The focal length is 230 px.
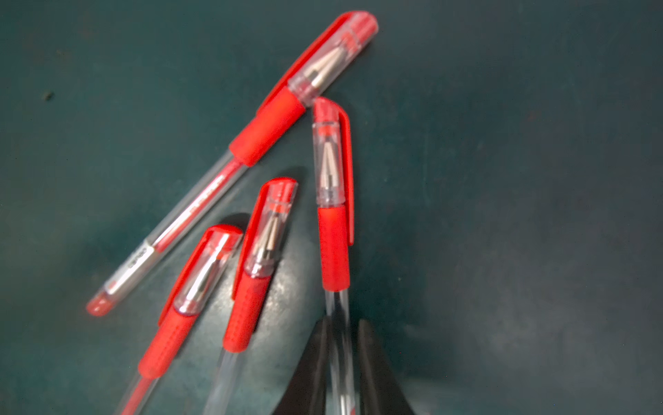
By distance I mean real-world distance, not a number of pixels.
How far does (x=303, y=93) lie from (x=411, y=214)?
0.194 ft

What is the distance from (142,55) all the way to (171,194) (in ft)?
0.170

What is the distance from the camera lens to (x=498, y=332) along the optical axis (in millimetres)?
96

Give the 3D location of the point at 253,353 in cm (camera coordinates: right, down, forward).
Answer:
(-3.7, 6.0, 10.0)

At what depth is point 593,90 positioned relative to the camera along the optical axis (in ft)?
0.288

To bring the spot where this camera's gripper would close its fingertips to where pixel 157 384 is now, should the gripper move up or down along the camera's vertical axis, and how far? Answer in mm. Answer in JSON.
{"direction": "down", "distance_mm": 24}

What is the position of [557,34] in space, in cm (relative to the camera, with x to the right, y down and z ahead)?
(8.2, -5.8, 8.7)

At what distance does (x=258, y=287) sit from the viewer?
0.089 m

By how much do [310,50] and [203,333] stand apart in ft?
0.379

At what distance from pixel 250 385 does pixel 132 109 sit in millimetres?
117

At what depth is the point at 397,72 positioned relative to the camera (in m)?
0.089

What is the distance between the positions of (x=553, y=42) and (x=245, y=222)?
13.5cm

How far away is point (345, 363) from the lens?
0.231 feet

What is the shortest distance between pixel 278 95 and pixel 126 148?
0.067 meters

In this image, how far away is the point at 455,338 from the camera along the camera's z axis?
9.7 cm

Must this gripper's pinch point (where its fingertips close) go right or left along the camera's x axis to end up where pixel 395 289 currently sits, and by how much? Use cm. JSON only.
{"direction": "right", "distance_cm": 2.3}

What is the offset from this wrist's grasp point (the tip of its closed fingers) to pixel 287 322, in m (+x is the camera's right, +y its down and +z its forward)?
(-0.022, -0.003, 0.003)

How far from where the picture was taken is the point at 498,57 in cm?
8.8

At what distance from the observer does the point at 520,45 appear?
87mm

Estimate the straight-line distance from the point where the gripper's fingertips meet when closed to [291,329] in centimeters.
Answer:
2.1

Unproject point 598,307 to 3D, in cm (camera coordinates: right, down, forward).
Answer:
(10.4, 4.0, 9.4)

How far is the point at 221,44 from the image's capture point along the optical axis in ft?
0.296
